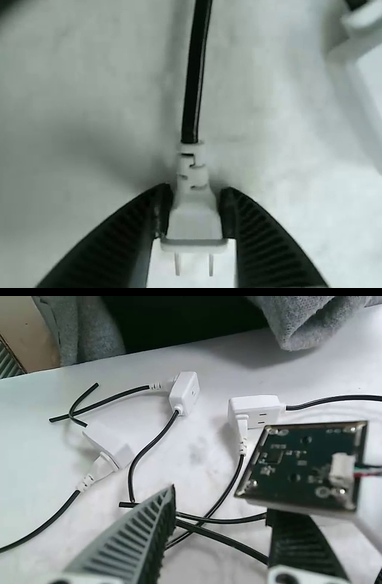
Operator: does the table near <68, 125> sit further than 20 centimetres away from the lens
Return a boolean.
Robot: false
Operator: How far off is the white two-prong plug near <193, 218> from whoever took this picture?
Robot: 11.9 centimetres
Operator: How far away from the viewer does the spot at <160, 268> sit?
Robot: 13.9 centimetres
